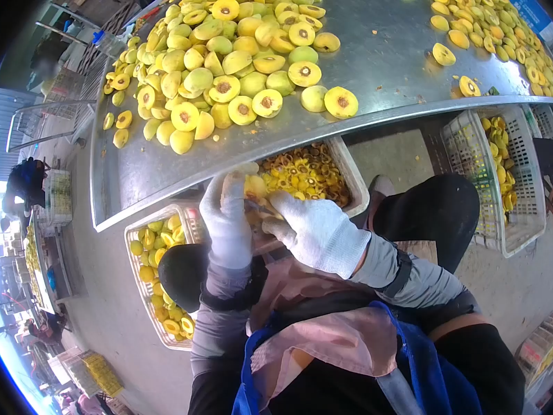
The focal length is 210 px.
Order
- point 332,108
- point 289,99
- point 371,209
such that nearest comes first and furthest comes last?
point 332,108
point 289,99
point 371,209

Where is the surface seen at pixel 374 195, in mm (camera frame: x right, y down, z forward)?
(342, -43, 687)

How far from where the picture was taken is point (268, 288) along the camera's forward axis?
17.27 inches

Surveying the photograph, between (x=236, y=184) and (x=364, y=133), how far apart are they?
0.67m

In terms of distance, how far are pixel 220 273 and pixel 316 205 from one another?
0.506ft

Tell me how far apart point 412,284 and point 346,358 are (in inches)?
5.24

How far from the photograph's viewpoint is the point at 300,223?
232 mm

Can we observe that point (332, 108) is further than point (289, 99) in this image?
No

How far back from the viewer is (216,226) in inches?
9.80

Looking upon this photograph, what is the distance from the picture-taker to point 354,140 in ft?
2.37

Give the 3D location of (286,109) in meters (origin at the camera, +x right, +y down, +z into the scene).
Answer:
(0.018, -0.203, 0.407)

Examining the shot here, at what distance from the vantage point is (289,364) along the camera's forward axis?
0.594 feet

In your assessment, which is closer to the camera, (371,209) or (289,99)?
(289,99)

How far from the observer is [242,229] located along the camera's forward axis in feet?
0.84

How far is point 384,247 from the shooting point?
241mm

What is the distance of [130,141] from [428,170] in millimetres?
1047

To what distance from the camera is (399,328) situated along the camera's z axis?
0.18 m

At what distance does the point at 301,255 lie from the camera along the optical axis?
0.24 metres

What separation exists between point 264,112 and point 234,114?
0.06 meters

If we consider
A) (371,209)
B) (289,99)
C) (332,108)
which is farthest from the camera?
(371,209)

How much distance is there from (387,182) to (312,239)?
0.58 meters

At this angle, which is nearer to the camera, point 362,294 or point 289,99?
point 362,294

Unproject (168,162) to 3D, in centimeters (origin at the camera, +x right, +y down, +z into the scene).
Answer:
(-26.6, -11.0, 46.6)
